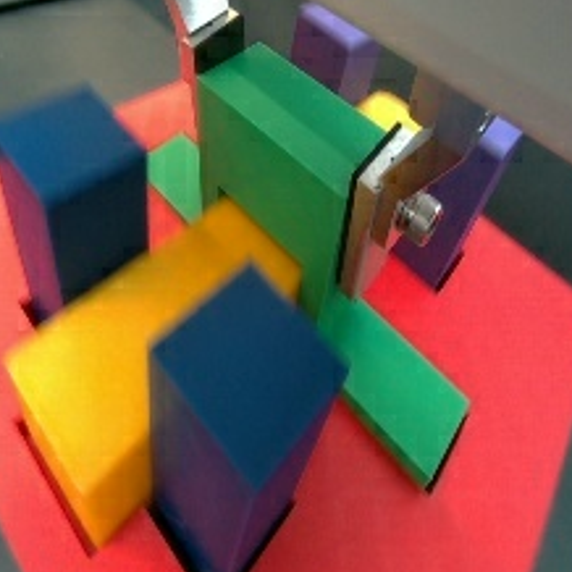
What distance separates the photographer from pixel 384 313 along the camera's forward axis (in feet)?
0.577

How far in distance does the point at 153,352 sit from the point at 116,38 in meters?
0.346

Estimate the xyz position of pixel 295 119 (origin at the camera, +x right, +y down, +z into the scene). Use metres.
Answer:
(0.003, -0.037, 0.122)

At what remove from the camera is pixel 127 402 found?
101 mm

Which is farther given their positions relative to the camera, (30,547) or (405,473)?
(405,473)

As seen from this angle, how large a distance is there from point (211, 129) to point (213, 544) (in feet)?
0.307

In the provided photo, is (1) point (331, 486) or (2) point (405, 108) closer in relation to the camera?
(1) point (331, 486)

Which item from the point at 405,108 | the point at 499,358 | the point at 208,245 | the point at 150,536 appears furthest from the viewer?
the point at 405,108

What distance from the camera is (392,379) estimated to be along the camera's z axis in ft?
0.484

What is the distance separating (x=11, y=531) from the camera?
0.341ft

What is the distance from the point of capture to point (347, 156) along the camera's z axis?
116mm

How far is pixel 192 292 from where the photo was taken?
123mm

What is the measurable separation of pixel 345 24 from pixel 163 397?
0.505 feet

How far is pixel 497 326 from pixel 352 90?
0.344 ft

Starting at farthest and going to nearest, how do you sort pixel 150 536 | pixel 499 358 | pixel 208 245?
pixel 499 358 → pixel 208 245 → pixel 150 536

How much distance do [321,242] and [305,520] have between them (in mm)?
63

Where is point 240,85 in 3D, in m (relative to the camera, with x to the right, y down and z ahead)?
(-0.015, -0.048, 0.129)

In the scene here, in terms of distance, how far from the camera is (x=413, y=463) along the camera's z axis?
135 mm

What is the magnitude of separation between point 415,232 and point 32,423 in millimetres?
107

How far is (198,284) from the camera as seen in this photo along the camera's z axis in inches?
4.92

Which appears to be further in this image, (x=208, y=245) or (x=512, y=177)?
(x=512, y=177)

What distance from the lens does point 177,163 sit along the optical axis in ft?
0.630

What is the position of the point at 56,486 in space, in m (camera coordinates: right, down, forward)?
(-0.068, 0.045, 0.117)
